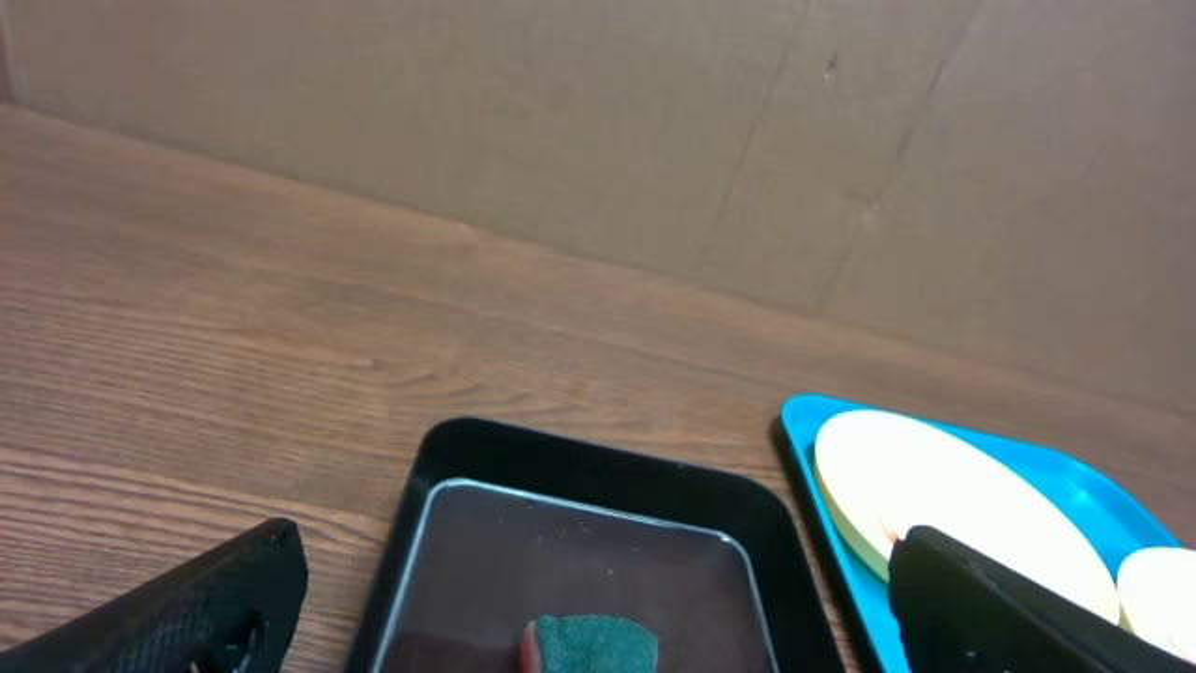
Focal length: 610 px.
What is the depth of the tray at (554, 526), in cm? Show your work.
Real size ≈ 19.6 cm
Opposite edges: (385, 545), (800, 545)
Size in the image = 800 − 385 = 415 px
Depth = focal length × real size / size in the image = 610 × 19.6 / 415 = 28.8 cm
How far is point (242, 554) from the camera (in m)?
0.08
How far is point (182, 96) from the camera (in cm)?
54.5
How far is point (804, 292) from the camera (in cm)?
64.8
